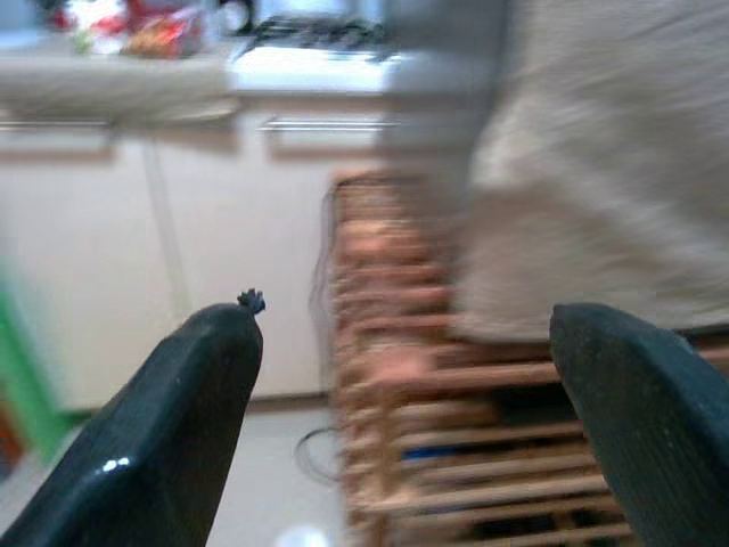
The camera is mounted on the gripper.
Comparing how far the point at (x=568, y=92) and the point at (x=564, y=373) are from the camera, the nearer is the point at (x=564, y=373).
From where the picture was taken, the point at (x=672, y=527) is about 6.5 cm away.
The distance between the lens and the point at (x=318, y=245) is 84.8 cm.
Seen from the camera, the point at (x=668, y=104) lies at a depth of 27.0 cm.
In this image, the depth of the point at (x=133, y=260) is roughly 82.6 cm.
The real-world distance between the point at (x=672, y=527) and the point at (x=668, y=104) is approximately 28.0 cm.
